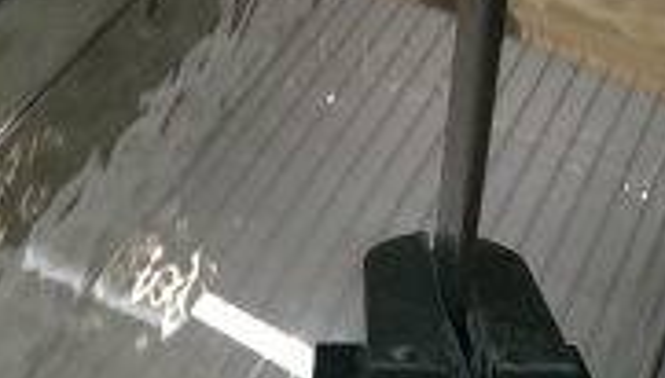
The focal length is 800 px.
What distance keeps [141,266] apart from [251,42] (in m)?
0.085

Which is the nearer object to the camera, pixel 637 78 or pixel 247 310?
pixel 247 310

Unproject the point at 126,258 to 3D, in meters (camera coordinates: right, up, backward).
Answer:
(-0.064, -0.022, -0.252)

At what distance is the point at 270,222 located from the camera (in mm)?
258

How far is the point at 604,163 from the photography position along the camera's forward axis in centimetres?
27.0

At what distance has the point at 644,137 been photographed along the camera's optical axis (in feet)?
0.901

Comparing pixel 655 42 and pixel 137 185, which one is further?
pixel 655 42

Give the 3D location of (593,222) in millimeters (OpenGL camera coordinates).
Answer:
(85, -11, -257)

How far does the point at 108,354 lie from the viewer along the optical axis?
23.4cm

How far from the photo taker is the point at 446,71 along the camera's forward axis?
0.960 feet

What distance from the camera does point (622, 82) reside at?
28.9 cm

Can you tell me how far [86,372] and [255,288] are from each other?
0.180ft

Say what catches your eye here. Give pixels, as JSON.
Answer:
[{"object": "thin metal utensil", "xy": [479, 34]}]

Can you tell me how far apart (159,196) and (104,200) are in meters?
0.027

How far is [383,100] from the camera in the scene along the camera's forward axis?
0.938 feet

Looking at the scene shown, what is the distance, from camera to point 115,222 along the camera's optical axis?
246 mm

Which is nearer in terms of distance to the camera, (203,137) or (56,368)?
(56,368)

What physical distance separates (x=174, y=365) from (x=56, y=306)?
3.9cm
